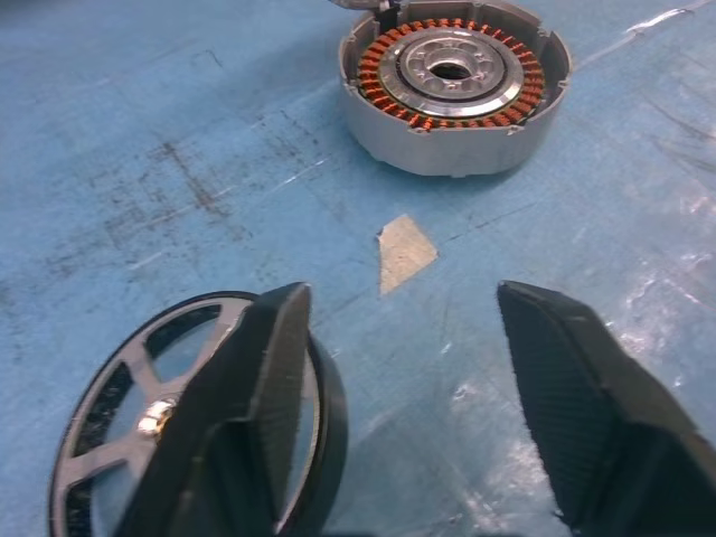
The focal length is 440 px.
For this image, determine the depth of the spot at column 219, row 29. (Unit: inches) about 9.7 inches
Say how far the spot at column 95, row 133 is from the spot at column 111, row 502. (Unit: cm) about 16.6 centimetres
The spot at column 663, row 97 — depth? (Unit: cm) about 20.9 centimetres
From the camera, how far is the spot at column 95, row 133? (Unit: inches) about 8.2 inches
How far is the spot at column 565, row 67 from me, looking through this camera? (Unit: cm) about 17.5 centimetres
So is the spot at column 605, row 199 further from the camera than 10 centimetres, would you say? yes
